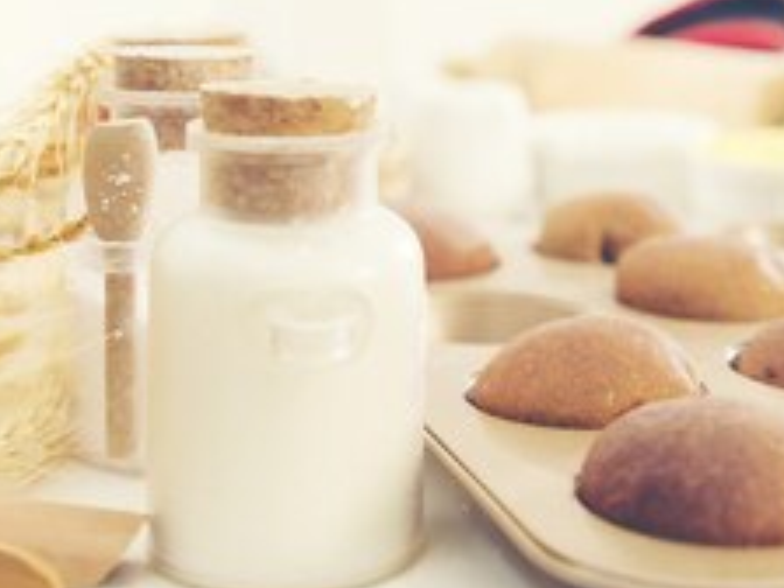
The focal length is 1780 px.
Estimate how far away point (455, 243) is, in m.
0.90
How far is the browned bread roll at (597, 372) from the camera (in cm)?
65.4
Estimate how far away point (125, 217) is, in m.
0.67
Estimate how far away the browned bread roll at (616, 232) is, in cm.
94.7
